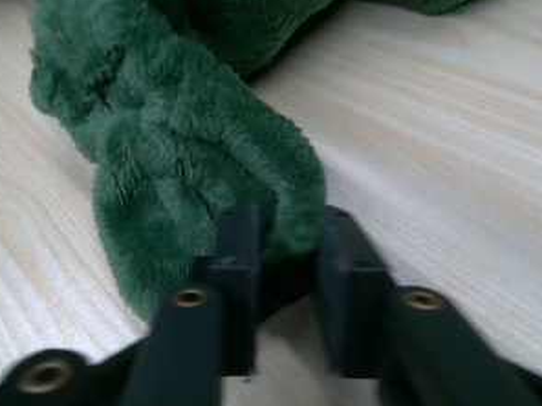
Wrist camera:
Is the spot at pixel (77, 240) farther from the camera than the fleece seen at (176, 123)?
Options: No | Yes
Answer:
Yes
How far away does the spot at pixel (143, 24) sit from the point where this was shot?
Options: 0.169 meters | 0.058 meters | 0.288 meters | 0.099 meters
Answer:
0.099 meters
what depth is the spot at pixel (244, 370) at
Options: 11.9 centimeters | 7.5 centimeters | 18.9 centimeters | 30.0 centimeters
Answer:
7.5 centimeters
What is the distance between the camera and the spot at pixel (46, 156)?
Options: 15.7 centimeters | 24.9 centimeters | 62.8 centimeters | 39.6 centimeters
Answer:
15.7 centimeters
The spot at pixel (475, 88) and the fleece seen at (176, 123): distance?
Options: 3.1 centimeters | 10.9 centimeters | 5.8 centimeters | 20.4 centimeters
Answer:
10.9 centimeters
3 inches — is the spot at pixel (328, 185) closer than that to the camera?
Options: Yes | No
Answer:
No
